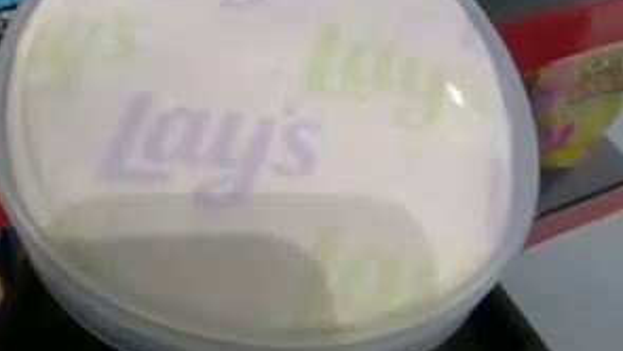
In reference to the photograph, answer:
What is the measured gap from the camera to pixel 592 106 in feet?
3.141

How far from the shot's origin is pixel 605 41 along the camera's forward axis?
0.530m

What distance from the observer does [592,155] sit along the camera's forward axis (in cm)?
104.6

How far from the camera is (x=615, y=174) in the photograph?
103.3 cm
